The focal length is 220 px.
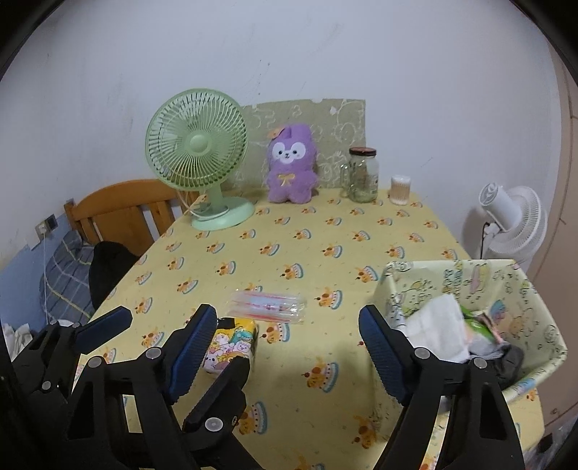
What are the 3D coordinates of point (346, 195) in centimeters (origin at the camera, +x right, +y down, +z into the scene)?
(17.1, -15.5, 61.4)

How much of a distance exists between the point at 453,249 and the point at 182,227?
0.637 m

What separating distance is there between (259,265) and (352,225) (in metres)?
0.219

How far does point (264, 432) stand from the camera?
158mm

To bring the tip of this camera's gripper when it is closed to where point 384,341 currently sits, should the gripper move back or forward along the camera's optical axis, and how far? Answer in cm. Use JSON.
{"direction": "back", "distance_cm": 4.6}

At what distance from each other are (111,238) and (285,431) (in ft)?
3.767

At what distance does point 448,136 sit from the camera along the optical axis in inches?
19.71

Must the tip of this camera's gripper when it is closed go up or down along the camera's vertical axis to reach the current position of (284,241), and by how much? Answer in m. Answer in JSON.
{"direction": "up", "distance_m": 0.051}

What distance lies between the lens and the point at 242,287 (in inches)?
13.28

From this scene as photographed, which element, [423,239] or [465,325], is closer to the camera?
[465,325]

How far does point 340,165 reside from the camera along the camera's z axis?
0.625 m

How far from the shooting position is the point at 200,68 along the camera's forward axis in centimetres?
47.3

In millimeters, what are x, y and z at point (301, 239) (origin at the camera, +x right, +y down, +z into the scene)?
(28, -18, 434)

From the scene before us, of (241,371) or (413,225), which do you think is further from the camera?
(413,225)

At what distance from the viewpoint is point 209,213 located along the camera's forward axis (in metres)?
0.534

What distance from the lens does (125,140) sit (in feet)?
1.999

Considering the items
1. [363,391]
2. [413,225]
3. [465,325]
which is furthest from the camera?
[413,225]

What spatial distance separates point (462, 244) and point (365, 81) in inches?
27.97

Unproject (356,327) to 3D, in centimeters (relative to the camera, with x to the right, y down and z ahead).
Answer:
(8.5, 9.7, 25.6)

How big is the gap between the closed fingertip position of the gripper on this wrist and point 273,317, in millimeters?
150

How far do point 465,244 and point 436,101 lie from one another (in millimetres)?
570

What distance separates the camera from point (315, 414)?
0.172 m

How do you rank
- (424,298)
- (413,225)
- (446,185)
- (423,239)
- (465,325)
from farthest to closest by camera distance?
(446,185), (413,225), (423,239), (424,298), (465,325)

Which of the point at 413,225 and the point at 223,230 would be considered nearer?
the point at 413,225

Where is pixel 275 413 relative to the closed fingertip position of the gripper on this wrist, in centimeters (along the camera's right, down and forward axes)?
(-1.3, 12.5, 4.6)

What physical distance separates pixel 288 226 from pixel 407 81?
55.6cm

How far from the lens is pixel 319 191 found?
651 millimetres
